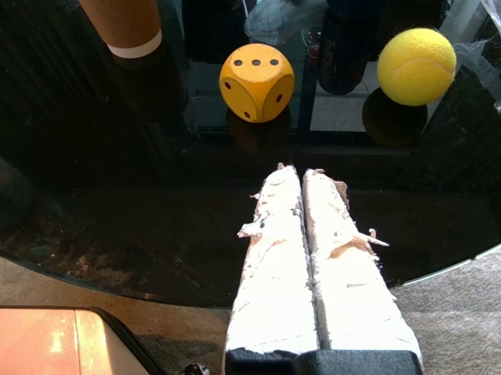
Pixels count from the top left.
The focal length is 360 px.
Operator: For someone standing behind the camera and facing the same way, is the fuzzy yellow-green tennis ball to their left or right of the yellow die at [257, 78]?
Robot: right
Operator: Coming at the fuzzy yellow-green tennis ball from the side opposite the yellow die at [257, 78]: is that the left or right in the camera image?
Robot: right
